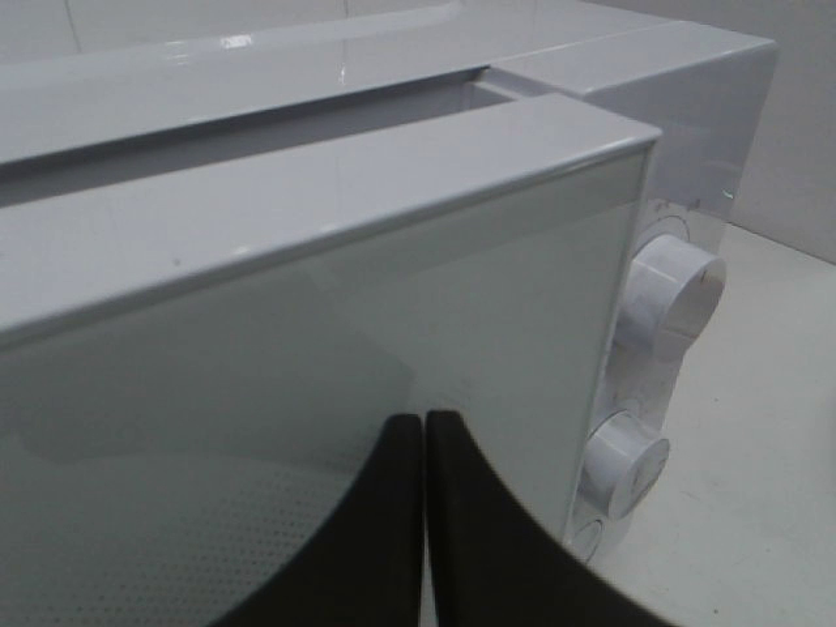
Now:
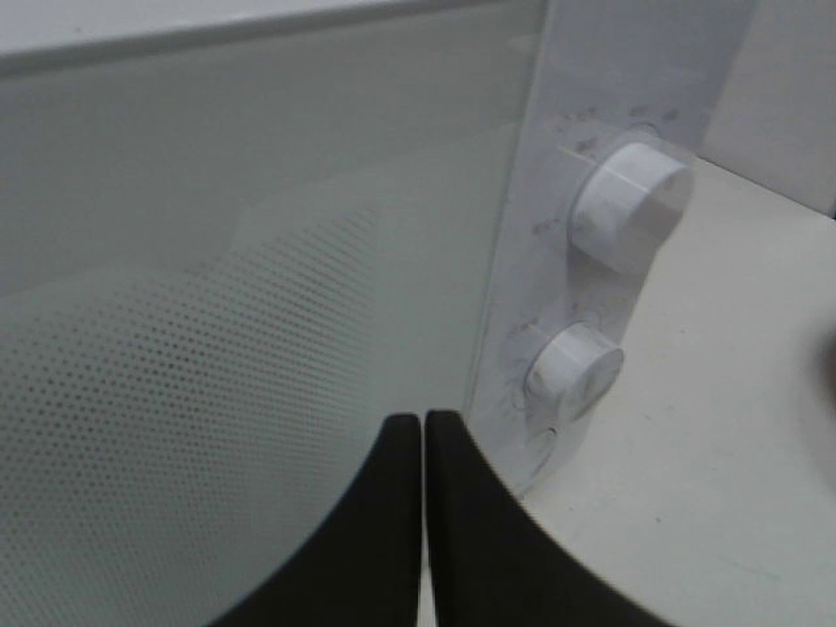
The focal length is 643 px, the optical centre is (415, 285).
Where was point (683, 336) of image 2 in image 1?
[720, 406]
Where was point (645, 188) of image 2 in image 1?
[679, 282]
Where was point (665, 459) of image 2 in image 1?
[717, 541]
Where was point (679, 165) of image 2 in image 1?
[710, 257]
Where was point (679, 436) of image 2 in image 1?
[729, 515]
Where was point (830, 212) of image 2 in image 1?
out of view
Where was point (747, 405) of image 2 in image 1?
[795, 477]
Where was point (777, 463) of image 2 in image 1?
[834, 538]
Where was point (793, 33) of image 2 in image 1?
[795, 97]
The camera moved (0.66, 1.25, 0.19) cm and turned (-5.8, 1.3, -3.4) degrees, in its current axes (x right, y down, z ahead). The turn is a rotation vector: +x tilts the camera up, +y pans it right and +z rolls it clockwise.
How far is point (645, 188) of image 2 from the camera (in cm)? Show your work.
In image 1: (679, 282)
Lens distortion: small
With the camera's turn undone = (679, 282) rotated by (5.8, -1.3, 3.4) degrees = (665, 232)
Disparity in y = 232 − 188 = 44 px
Pixels from centre = 232 − 285 = -53 px
Depth = (focal length × move down − pixels from centre × move ahead) / disparity = (643 × 1.25 − (-53) × 0.19) / 44 = (803.75 − (-10.07)) / 44 = 813.82 / 44 = 18.5 cm
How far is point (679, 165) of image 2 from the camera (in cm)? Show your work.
In image 1: (710, 257)
Lens distortion: small
With the camera's turn undone = (710, 257) rotated by (5.8, -1.3, 3.4) degrees = (698, 209)
Disparity in y = 209 − 165 = 44 px
Pixels from centre = 209 − 285 = -76 px
Depth = (focal length × move down − pixels from centre × move ahead) / disparity = (643 × 1.25 − (-76) × 0.19) / 44 = (803.75 − (-14.44)) / 44 = 818.19 / 44 = 18.6 cm
